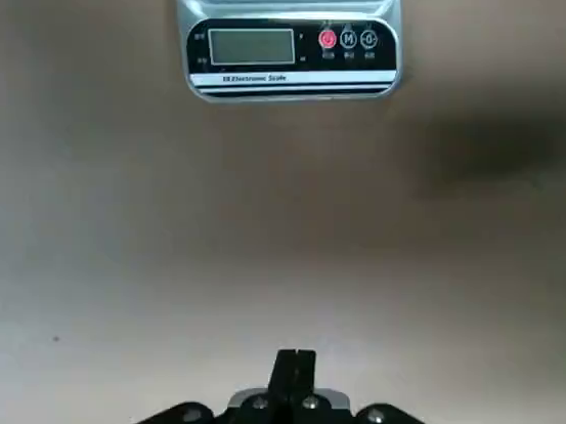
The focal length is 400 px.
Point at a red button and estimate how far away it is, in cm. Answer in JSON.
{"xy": [328, 37], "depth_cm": 26.8}
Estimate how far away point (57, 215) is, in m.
0.273
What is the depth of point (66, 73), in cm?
25.9
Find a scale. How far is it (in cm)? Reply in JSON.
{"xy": [257, 46], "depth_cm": 26.1}
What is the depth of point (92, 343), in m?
0.292
